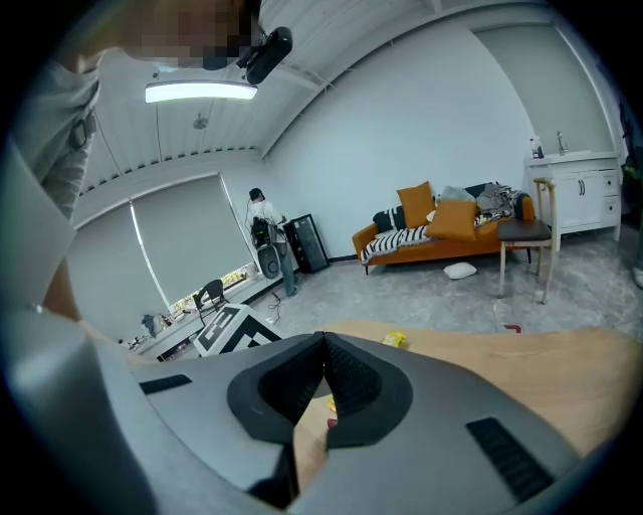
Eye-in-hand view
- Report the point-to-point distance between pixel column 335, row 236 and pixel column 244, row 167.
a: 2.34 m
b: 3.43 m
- a
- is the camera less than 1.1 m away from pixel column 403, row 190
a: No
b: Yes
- a
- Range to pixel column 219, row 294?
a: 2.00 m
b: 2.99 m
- a
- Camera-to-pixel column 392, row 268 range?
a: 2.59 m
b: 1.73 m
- b
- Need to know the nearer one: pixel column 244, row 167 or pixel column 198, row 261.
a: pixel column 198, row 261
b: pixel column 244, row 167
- a
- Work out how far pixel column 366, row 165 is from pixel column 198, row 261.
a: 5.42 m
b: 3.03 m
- b
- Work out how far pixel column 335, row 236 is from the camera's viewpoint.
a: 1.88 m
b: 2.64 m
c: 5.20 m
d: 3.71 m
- b
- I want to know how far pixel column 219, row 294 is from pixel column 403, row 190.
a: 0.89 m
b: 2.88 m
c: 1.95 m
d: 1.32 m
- b
